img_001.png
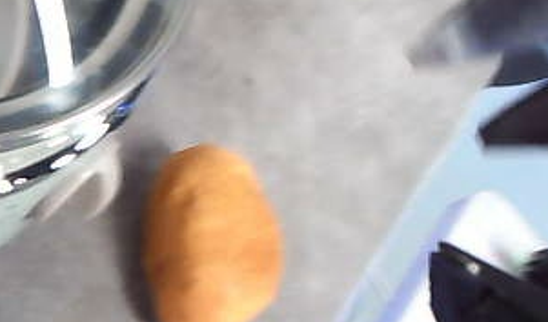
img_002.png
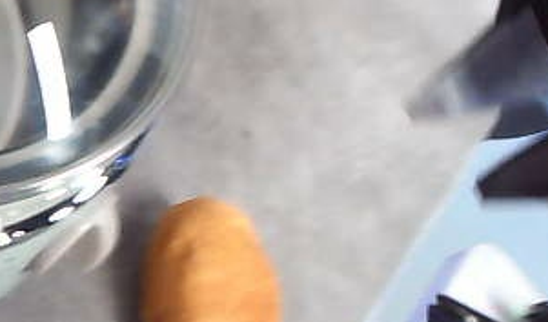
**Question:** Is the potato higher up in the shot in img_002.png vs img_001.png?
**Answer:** no

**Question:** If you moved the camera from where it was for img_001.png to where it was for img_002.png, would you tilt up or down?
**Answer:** up

